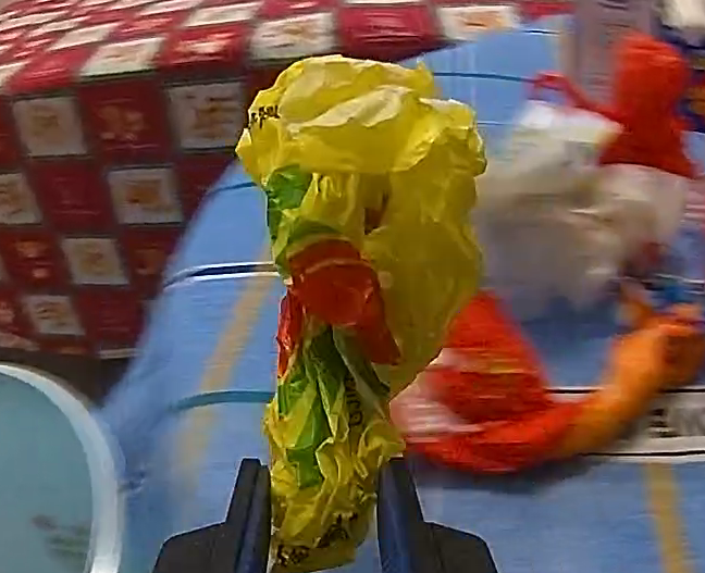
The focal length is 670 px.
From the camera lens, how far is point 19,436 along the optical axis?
306mm

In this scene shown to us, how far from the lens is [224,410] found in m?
0.234

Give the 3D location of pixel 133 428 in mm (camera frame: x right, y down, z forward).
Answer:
(-88, 57, 255)

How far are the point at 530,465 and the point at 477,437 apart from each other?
24mm

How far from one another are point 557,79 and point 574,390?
0.178 m

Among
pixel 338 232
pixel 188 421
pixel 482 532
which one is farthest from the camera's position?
pixel 188 421

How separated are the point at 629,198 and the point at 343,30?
46.4cm

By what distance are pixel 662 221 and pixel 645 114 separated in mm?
67

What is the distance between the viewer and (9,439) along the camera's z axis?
0.309 metres

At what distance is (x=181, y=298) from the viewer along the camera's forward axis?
0.295 metres

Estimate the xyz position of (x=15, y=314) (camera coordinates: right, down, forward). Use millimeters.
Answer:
(-500, 39, 910)

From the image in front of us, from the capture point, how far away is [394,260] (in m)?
0.118

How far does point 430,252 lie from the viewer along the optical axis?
0.120 meters

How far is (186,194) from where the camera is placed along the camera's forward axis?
767 millimetres

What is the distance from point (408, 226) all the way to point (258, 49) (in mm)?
602

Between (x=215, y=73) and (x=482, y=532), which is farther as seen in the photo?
(x=215, y=73)

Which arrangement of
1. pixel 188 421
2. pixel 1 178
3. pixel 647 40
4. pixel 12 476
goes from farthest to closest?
pixel 1 178 > pixel 12 476 > pixel 647 40 > pixel 188 421

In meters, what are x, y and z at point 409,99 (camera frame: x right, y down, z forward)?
(0.011, -0.035, 0.122)

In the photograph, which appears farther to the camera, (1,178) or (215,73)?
(1,178)

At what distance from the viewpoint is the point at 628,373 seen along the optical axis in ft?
0.699

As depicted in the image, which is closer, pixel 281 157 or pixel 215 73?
pixel 281 157

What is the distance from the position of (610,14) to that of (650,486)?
30.8cm

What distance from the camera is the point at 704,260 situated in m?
0.289
